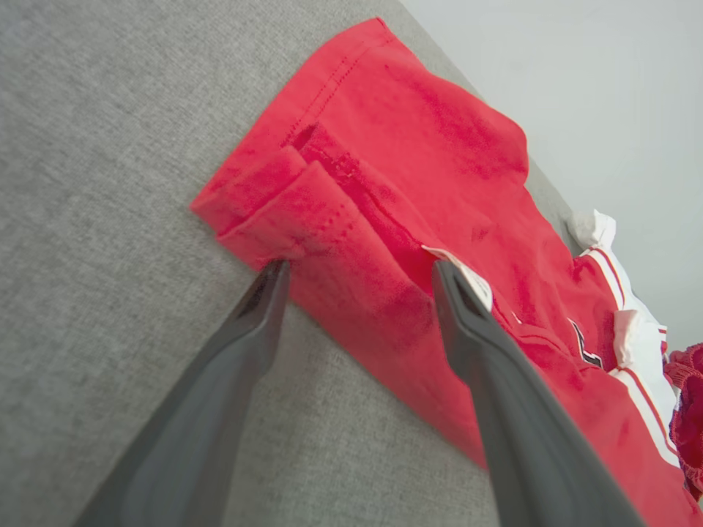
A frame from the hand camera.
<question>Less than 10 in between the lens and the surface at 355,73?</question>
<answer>Yes</answer>
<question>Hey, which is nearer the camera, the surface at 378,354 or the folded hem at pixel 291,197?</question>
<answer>Going with the folded hem at pixel 291,197.</answer>
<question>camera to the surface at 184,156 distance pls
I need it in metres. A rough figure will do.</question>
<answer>Depth: 0.10 m.</answer>
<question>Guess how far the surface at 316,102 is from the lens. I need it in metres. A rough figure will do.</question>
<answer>Its depth is about 0.14 m.</answer>
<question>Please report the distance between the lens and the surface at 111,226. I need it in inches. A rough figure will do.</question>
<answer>The depth is 3 in.</answer>
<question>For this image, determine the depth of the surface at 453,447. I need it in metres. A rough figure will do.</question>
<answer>The surface at 453,447 sits about 0.14 m away.</answer>
